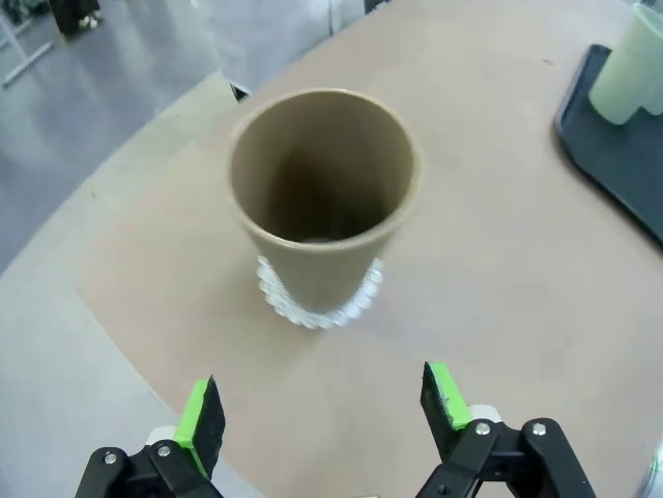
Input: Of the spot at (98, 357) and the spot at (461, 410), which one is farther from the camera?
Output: the spot at (98, 357)
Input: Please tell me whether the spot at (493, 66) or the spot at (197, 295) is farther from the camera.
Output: the spot at (493, 66)
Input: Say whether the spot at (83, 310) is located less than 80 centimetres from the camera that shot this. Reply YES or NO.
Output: NO
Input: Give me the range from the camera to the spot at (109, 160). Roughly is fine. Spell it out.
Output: one hundred forty-five centimetres
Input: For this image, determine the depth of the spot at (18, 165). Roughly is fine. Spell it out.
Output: one hundred nineteen centimetres
